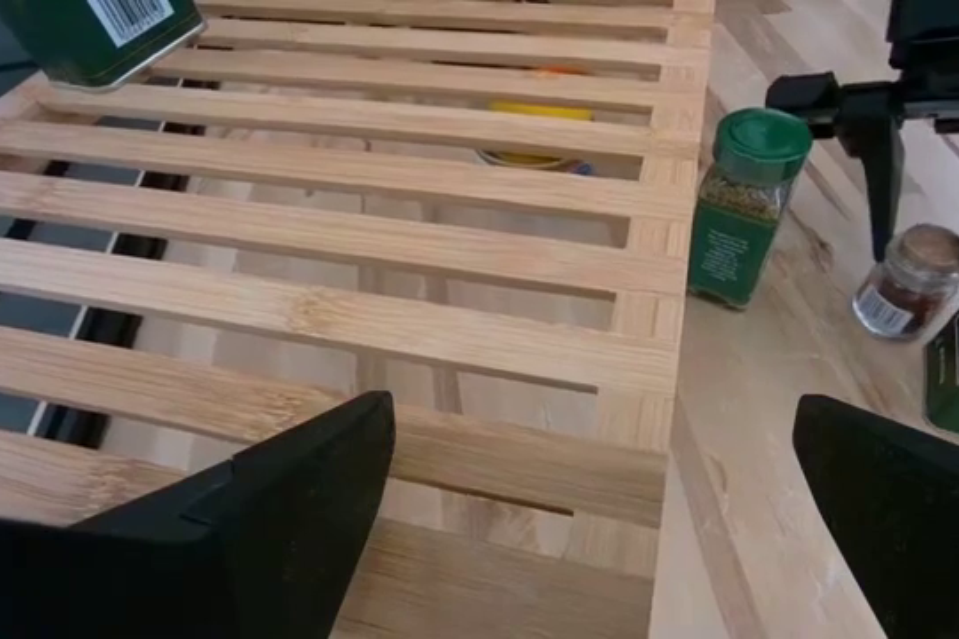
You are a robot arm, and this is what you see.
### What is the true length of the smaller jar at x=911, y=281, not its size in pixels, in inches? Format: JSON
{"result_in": 2.5}

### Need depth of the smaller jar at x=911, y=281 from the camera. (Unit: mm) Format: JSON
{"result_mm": 288}

